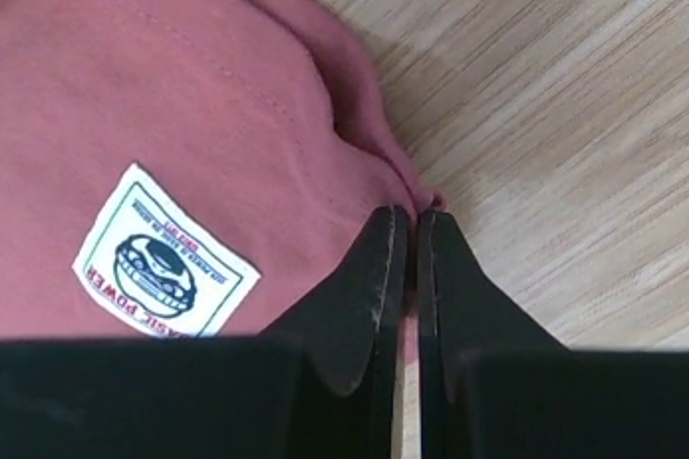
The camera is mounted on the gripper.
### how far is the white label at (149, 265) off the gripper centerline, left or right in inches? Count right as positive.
-2.5

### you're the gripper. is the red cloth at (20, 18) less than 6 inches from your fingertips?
Yes

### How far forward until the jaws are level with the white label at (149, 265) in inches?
0.5

